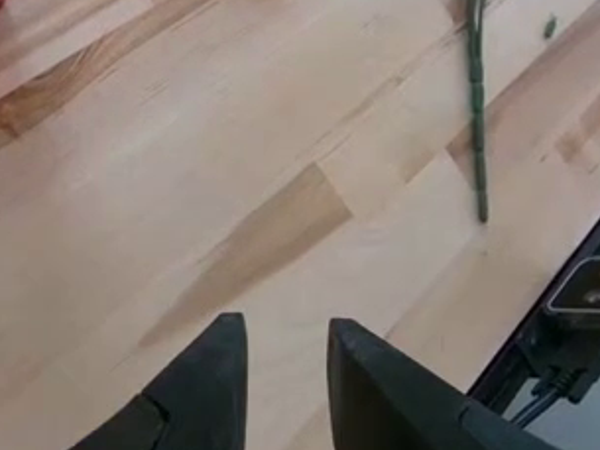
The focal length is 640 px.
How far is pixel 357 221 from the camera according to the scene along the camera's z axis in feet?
0.983

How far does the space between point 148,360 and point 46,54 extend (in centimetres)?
12.5

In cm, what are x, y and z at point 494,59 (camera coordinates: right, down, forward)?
(10.6, -9.1, 36.6)

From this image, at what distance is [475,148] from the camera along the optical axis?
346 mm

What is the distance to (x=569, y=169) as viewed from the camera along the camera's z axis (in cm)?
38.2

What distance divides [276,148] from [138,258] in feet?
0.266

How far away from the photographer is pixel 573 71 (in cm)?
40.0

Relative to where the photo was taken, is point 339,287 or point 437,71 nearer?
point 339,287

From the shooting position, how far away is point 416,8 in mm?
343

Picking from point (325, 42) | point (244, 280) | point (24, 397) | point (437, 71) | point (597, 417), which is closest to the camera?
point (24, 397)

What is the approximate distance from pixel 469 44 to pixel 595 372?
0.589ft

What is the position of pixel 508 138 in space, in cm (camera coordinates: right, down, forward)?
(11.2, -4.7, 36.1)

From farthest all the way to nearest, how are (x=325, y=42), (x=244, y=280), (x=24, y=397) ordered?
(x=325, y=42) > (x=244, y=280) > (x=24, y=397)

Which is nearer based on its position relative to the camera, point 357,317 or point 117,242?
point 117,242

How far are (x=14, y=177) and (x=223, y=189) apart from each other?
8.4 cm

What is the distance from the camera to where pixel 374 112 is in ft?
1.038

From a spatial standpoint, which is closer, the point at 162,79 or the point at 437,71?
the point at 162,79

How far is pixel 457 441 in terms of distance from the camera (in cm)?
6.8

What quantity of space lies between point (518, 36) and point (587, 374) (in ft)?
0.631

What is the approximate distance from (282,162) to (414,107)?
0.085 meters

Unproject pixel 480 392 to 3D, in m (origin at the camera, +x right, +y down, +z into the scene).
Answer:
(0.087, 0.081, 0.316)

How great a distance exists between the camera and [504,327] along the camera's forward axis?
33.5 cm

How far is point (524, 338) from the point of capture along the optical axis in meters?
0.335
